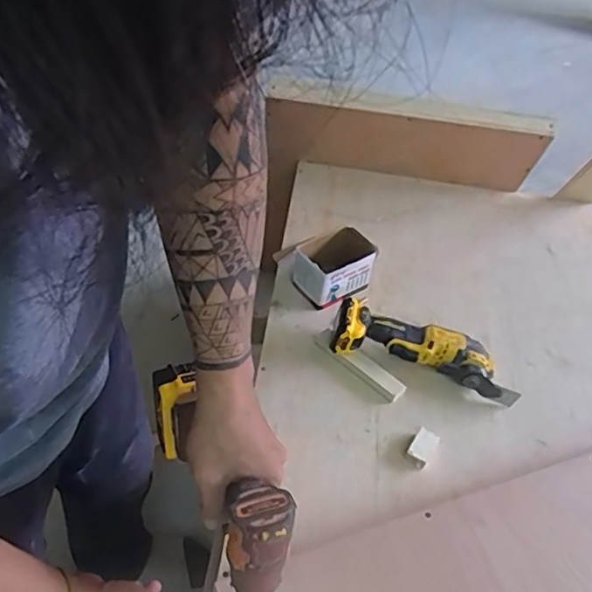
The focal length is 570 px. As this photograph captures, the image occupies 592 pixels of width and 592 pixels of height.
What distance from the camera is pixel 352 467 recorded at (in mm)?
814

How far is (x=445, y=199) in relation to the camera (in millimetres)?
1356

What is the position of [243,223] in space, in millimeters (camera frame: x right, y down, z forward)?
(-42, -51, 446)

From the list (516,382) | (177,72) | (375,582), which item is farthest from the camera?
(516,382)

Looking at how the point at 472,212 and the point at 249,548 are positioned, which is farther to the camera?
the point at 472,212

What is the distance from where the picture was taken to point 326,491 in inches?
30.36

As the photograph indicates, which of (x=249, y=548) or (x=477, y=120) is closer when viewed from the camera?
(x=249, y=548)

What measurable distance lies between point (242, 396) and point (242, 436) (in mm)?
35

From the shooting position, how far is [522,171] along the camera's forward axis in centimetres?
133.5

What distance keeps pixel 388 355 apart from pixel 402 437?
0.505ft

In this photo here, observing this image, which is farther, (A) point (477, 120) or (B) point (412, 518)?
(A) point (477, 120)

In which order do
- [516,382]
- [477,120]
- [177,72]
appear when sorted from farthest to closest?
[477,120]
[516,382]
[177,72]

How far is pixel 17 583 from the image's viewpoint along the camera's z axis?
1.284ft

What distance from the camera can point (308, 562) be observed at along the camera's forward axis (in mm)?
669

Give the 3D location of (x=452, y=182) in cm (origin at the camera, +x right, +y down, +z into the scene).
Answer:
(36.0, -25.1, 143.4)

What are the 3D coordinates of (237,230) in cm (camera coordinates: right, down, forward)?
(-4.7, -4.7, 44.6)

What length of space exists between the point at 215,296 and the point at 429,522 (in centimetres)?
45.9

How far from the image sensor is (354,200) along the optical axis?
1.288 metres

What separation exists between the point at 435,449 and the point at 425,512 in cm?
13.8

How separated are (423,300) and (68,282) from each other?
87.5 cm

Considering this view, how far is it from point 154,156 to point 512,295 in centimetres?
88.3

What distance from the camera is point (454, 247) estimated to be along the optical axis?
1.217 m

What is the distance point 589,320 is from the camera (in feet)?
3.729
